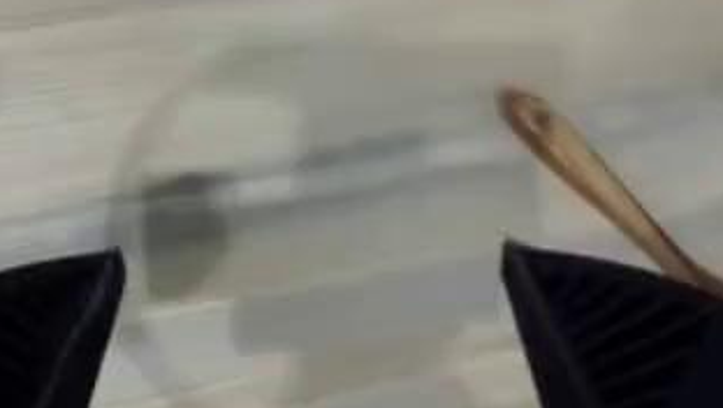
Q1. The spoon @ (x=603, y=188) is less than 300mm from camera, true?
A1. no

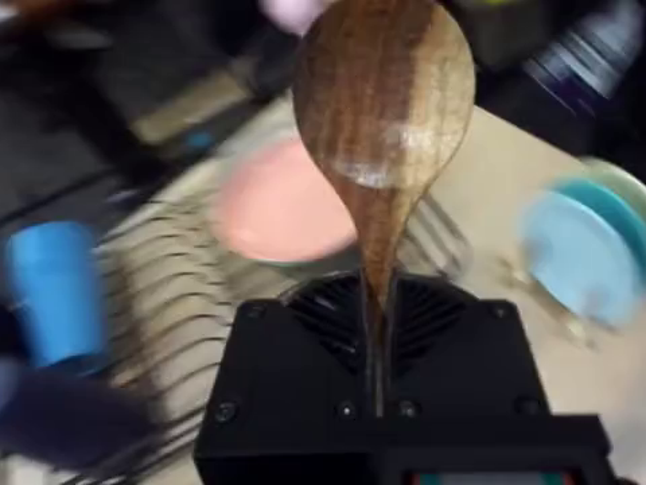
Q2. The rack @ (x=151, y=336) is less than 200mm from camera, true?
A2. no

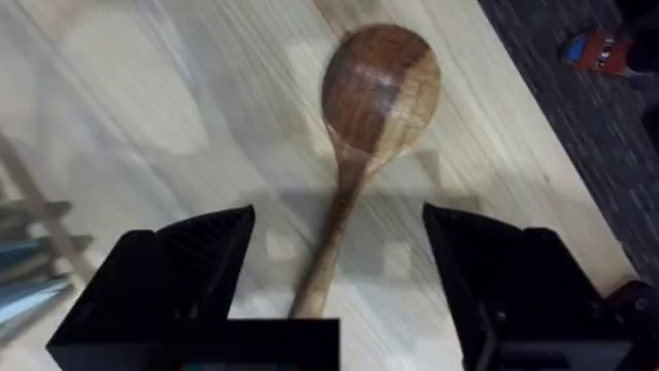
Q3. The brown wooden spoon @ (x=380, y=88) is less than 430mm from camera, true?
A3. yes

